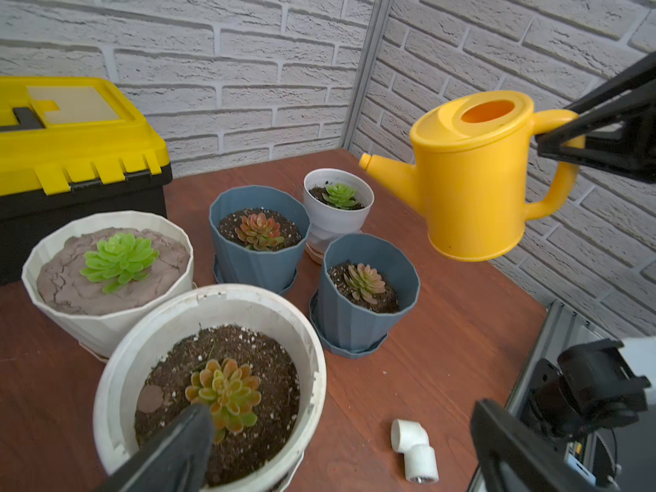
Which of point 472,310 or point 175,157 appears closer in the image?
point 472,310

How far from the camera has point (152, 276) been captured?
0.32 m

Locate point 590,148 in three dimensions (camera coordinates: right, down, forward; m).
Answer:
(0.219, -0.076, 0.219)

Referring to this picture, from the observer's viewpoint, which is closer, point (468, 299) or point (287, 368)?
point (287, 368)

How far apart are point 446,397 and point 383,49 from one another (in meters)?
0.82

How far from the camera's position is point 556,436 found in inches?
15.15

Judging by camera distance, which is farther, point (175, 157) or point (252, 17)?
point (175, 157)

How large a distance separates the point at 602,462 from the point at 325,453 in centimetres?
41.7

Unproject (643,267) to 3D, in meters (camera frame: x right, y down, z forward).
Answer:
(0.629, 0.041, 0.511)

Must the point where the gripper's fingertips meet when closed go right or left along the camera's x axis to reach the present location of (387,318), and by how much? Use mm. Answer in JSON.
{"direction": "right", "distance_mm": 67}

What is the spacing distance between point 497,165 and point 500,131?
0.91 inches

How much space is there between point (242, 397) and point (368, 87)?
0.86 m

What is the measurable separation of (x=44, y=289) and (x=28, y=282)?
0.02 metres

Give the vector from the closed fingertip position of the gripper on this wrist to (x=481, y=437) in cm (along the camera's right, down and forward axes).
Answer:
(4.5, 0.6, -0.8)

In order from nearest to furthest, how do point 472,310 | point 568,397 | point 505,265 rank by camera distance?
point 568,397, point 472,310, point 505,265

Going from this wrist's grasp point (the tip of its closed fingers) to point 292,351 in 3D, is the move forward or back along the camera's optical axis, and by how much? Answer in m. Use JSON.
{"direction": "forward", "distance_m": 0.196}

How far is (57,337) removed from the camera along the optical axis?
349 millimetres

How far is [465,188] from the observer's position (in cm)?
21.5

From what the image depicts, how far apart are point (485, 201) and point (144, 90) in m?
0.59

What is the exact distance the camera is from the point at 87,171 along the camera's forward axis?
354mm

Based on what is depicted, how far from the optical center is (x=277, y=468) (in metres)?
0.18

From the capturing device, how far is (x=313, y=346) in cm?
26.0

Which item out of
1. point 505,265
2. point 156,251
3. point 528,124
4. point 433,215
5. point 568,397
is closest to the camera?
point 528,124

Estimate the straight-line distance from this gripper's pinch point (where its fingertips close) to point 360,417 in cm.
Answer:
31.1

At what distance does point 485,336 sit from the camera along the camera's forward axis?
0.50 meters

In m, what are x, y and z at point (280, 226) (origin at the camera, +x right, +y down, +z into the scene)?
(-0.070, -0.025, 0.420)

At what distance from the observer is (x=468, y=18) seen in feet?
1.99
